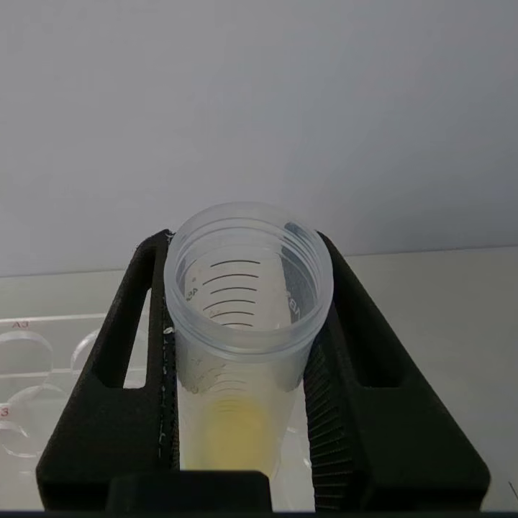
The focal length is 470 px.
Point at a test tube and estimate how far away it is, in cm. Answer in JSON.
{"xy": [247, 365], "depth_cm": 9.6}
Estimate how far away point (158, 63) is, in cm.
21.4
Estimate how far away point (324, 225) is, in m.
0.292
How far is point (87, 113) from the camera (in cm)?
22.7
